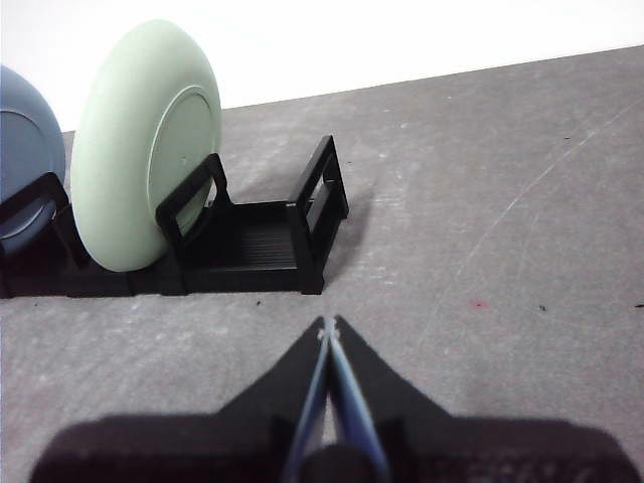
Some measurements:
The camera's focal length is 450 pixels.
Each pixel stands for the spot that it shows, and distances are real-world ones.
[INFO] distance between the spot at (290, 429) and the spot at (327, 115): 64.2 cm
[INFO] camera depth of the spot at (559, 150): 43.8 cm
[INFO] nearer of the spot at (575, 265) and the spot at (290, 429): The spot at (290, 429)
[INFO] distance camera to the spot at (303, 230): 31.1 cm
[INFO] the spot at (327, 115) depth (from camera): 67.5 cm
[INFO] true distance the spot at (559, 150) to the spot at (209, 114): 32.8 cm
